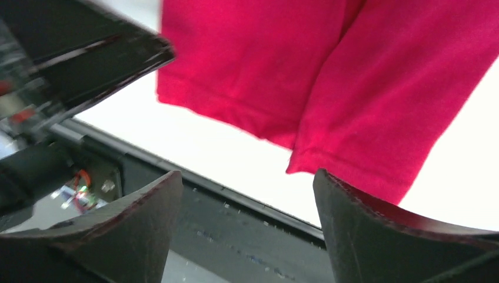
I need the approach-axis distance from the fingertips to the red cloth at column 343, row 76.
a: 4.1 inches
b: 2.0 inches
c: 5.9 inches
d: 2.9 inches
b: 2.0 inches
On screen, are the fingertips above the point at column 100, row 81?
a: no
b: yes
a: no
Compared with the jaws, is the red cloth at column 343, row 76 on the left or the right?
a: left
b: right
b: right
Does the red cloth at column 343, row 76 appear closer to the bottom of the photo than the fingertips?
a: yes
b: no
b: no
